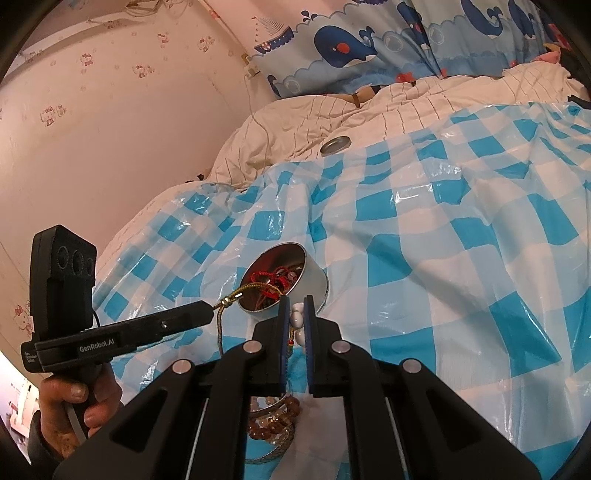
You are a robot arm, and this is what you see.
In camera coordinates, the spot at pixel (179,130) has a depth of 34in.
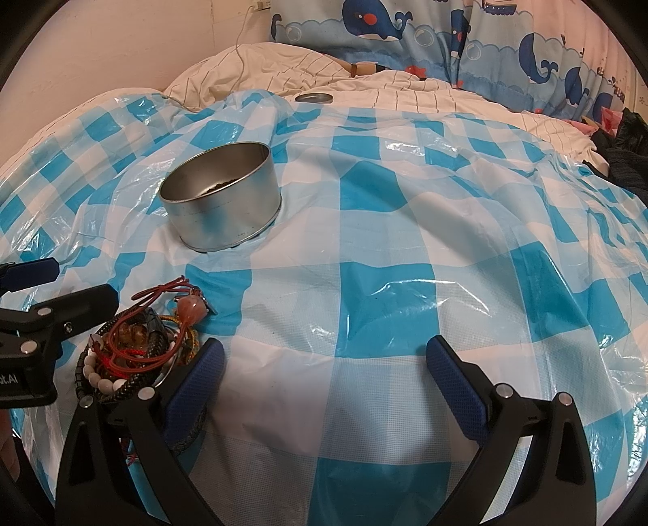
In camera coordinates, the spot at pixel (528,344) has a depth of 4in.
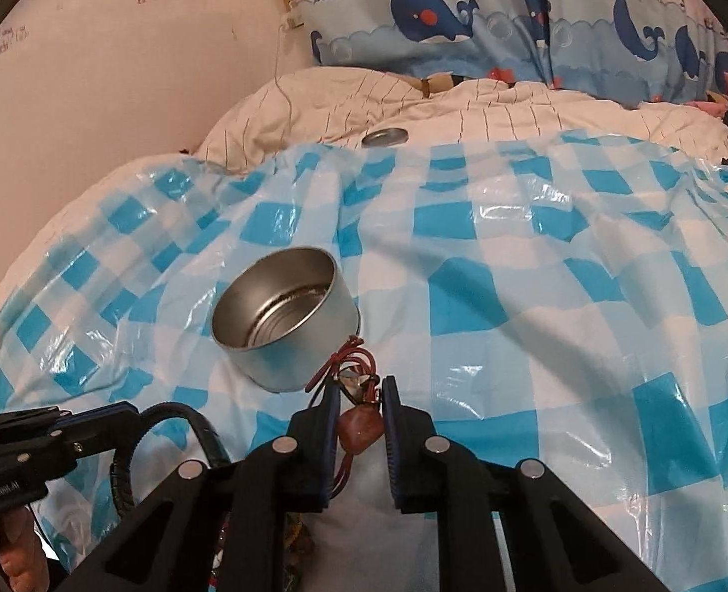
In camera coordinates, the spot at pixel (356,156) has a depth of 19in.
